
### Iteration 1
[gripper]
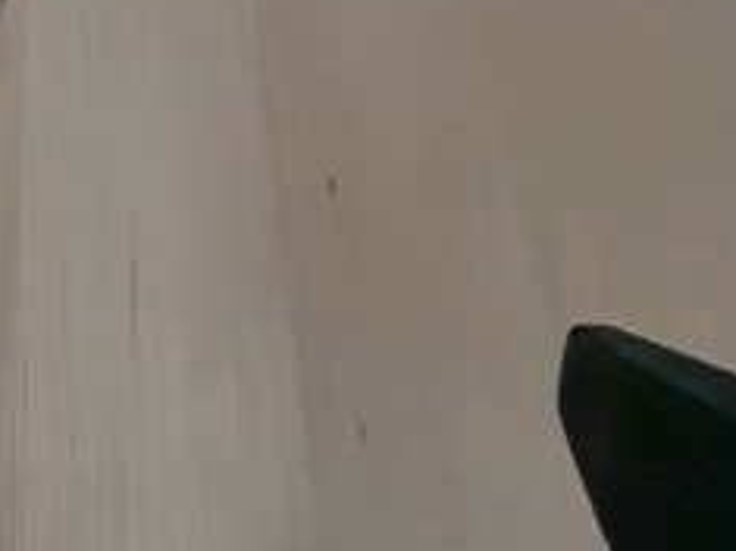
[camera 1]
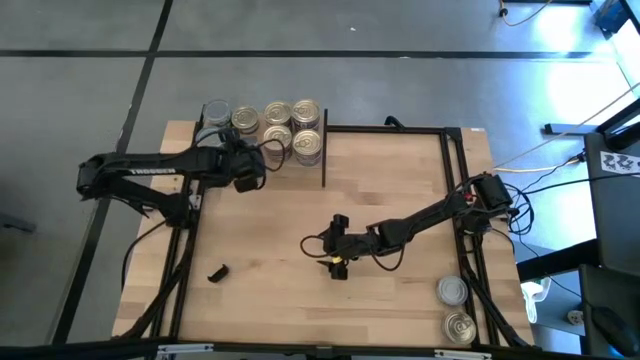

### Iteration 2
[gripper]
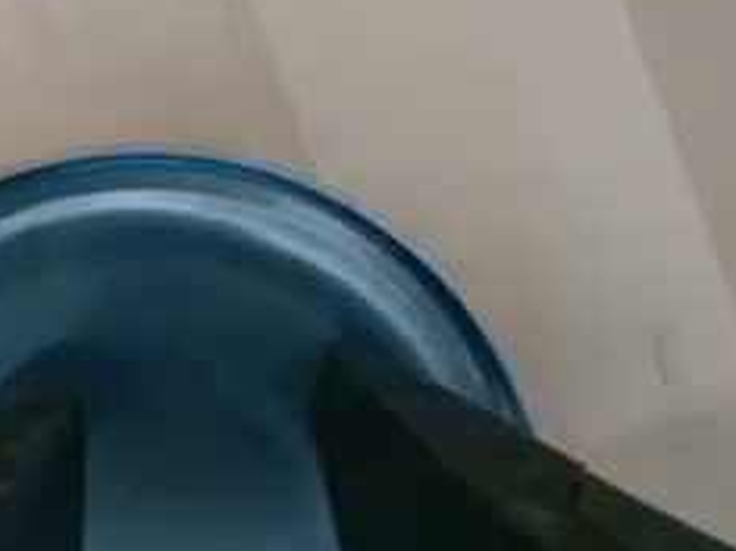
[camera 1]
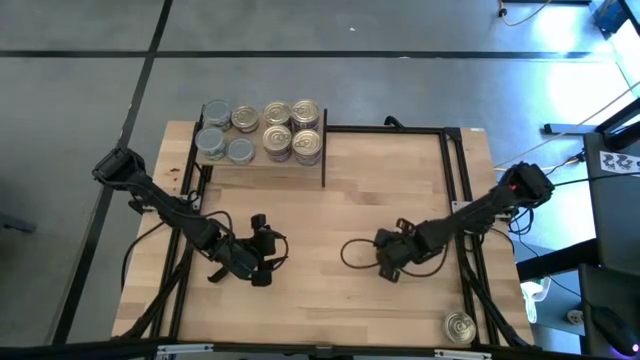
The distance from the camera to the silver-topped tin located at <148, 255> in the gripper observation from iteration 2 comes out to 107 mm.
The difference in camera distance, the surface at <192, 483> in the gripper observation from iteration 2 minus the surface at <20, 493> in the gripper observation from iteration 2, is 40 mm.
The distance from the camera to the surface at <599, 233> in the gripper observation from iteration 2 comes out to 134 mm.
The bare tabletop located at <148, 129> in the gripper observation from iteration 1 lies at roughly 190 mm from the camera.
